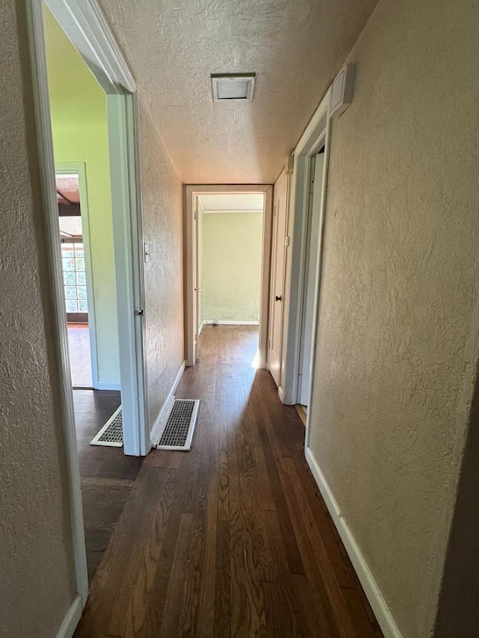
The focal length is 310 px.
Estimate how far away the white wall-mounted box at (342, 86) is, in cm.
140.3
